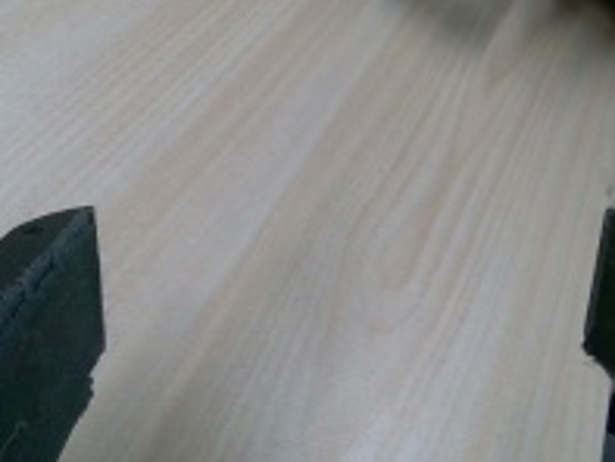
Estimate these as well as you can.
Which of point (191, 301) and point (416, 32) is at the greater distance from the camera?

point (416, 32)

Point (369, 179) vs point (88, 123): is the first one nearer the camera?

no

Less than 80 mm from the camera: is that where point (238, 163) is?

no

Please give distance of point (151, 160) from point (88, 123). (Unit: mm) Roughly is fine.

around 17 mm

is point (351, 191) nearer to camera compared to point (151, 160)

no

